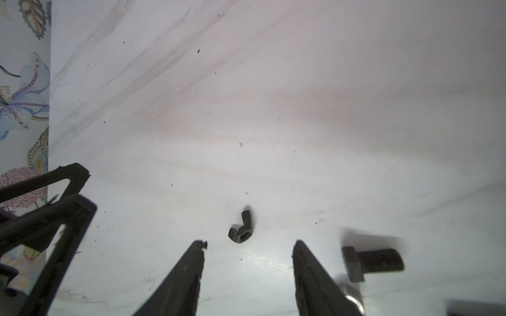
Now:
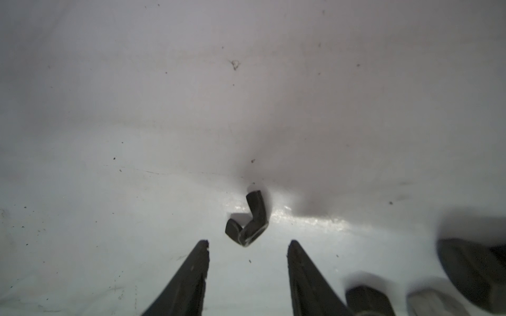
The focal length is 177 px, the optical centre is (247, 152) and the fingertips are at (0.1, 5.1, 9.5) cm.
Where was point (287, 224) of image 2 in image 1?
[263, 232]
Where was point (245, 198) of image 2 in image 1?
[241, 214]
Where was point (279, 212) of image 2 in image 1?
[259, 224]
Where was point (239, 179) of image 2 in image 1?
[238, 203]
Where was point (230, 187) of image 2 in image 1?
[234, 207]
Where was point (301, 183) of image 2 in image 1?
[270, 208]
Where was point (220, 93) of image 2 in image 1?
[233, 157]
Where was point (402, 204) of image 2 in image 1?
[322, 224]
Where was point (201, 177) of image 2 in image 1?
[218, 200]
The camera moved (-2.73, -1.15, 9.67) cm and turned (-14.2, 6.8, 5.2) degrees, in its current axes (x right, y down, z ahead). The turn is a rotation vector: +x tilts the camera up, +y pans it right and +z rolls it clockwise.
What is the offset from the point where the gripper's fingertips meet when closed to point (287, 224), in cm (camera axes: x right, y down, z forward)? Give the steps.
Match in image 1: (263, 232)
Lens distortion: small
Corrected for the turn = (263, 232) rotated by (14.2, -6.8, -5.2) degrees = (246, 183)
Shift in x = 246 - 287 = -41 px
Pixels from centre = 246 - 247 = -1 px
Depth = (focal length * move right - pixels from centre * move ahead) / shift = (177 * (-2.73) - (-1) * 9.67) / (-41) = (-483.21 - (-9.67)) / (-41) = -473.54 / (-41) = 11.5 cm
Right of the camera: about 2.6 cm
Down from the camera: about 4.4 cm
From the fingertips = (right, down, depth) - fingertips = (2.6, 4.4, 11.5) - (0.1, 5.1, 9.5) = (2.5, -0.7, 2.0) cm
Is that point where the fingertips would close? no
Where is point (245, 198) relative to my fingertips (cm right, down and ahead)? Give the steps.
Match in image 1: (241, 214)
Lens distortion: small, but non-square pixels can throw off triangulation
Depth: about 11.8 cm
Right of the camera: about -0.1 cm
Down from the camera: about 2.9 cm
From the fingertips = (right, down, depth) - fingertips = (-0.1, 2.9, 11.8) - (0.1, 5.1, 9.5) = (-0.2, -2.2, 2.3) cm
Is that point where the fingertips would close? no
